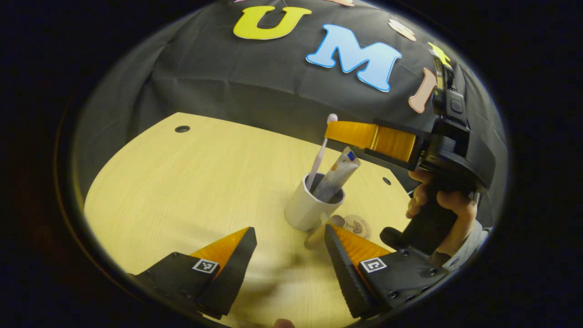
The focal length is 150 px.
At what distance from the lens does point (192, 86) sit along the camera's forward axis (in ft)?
1.579

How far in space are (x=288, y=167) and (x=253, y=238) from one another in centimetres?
32.3

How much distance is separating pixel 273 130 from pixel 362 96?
0.452 m

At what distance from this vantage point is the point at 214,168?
1.107 feet

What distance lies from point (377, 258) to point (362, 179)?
1.805 ft

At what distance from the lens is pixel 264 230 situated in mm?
256

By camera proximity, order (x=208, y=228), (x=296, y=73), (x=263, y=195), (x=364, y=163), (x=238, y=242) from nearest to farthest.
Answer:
(x=238, y=242)
(x=208, y=228)
(x=263, y=195)
(x=296, y=73)
(x=364, y=163)

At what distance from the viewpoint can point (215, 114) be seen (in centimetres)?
59.3

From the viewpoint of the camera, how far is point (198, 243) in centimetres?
18.1

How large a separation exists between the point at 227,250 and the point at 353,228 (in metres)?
0.328

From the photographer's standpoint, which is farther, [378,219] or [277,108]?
[277,108]

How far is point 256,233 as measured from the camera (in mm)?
243

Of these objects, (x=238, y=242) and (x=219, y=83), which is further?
(x=219, y=83)

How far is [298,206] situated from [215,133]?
44.5 cm

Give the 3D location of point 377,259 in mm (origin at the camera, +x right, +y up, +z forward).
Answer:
(57, -70, 65)

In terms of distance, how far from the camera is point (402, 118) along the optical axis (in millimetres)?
557

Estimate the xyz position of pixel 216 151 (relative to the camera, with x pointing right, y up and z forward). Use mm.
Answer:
(-229, 56, 401)

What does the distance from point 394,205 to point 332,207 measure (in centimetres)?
46.0

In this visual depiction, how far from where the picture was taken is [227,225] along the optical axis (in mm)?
234

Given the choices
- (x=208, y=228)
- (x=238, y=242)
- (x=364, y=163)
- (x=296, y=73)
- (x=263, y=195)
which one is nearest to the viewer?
(x=238, y=242)

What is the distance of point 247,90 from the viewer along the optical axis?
1.724ft

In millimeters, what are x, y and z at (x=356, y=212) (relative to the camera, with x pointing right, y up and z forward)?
(193, -154, 381)

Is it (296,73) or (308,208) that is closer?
(308,208)
